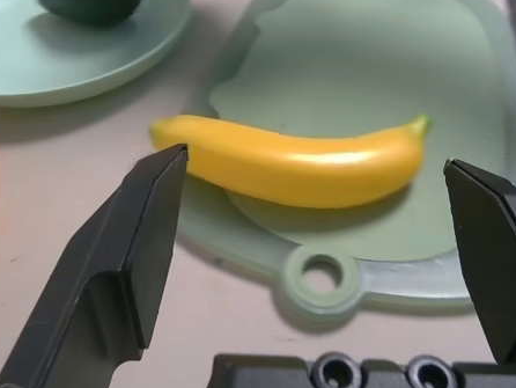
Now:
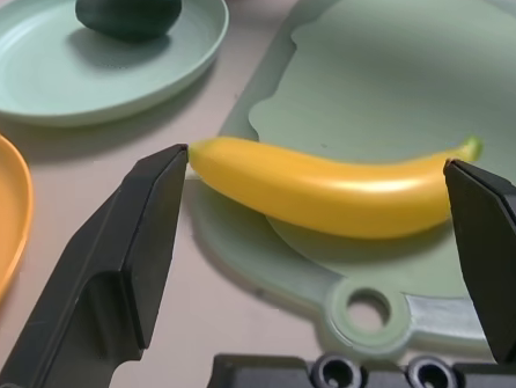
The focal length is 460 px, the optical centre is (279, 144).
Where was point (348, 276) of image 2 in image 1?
[303, 243]
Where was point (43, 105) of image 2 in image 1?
[2, 87]
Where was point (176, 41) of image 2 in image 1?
[139, 25]
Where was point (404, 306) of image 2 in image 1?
[356, 270]
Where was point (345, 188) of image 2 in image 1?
[300, 159]
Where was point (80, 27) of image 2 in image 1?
[41, 11]
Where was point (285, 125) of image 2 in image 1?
[246, 106]
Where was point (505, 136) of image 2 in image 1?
[454, 115]
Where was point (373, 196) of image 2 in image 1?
[326, 166]
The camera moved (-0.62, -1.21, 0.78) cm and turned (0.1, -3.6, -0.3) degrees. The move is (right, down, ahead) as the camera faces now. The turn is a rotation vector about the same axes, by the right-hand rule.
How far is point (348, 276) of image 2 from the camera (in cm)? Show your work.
Match in image 1: (303, 243)
Lens distortion: small
Without the rotation = (303, 243) rotated by (-0.1, 3.6, 0.3) degrees = (332, 245)
Shift in y = 245 - 276 = -31 px
Pixels from centre = 245 - 144 = 101 px
Depth = (focal length * move down - pixels from centre * move ahead) / shift = (460 * (-1.21) - 101 * 0.78) / (-31) = (-556.6 - 78.78) / (-31) = -635.38 / (-31) = 20.5 cm
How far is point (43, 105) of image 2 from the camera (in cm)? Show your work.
Match in image 1: (2, 87)
Lens distortion: small
Without the rotation = (2, 87) rotated by (-0.1, 3.6, 0.3) degrees = (40, 88)
Shift in y = 88 - 105 = -17 px
Pixels from centre = 88 - 144 = -56 px
Depth = (focal length * move down - pixels from centre * move ahead) / shift = (460 * (-1.21) - (-56) * 0.78) / (-17) = (-556.6 - (-43.68)) / (-17) = -512.92 / (-17) = 30.2 cm
